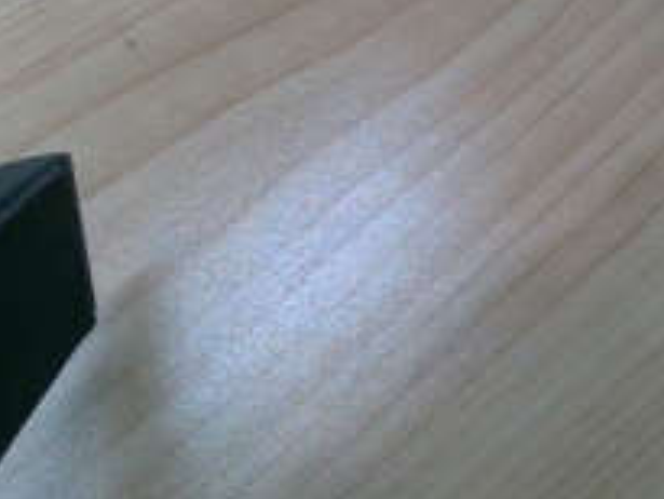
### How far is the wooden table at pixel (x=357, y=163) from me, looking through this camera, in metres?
It's about 0.119 metres away.

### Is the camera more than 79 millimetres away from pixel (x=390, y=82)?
Yes.

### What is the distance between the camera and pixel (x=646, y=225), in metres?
It's about 0.114 metres away.

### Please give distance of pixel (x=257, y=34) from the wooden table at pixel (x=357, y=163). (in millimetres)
Approximately 32 millimetres.

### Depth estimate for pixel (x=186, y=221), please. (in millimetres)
The depth is 117 millimetres.

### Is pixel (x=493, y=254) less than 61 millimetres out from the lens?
No.

